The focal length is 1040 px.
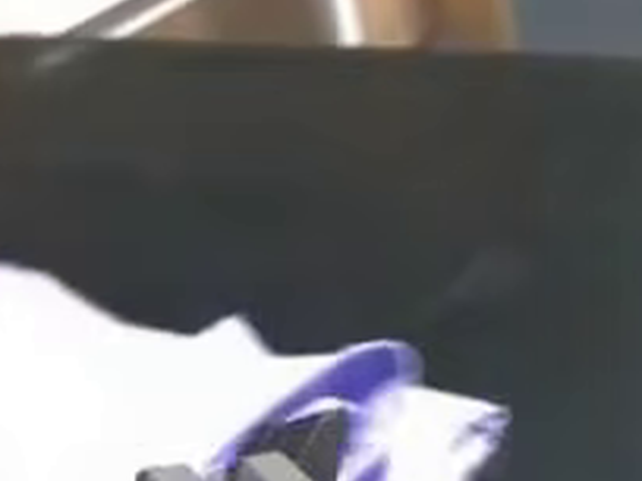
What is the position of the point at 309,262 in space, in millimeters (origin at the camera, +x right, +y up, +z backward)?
(-4, -10, -513)

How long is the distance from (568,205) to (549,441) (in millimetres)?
163

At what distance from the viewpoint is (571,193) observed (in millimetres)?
510

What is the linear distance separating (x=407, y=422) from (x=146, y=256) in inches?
8.92

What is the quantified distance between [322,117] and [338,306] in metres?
0.206

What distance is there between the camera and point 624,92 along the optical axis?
589mm

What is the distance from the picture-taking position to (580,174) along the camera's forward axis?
0.522m

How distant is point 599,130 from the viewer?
556 millimetres

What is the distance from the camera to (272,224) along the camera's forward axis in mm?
551

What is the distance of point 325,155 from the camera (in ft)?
1.984

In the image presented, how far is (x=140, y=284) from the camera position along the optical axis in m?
0.533

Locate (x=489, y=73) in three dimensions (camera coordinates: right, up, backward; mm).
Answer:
(108, 107, -652)

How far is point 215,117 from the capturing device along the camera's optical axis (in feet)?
2.256

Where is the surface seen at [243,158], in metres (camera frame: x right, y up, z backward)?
(-0.043, 0.049, -0.628)

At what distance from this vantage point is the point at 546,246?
0.475 meters
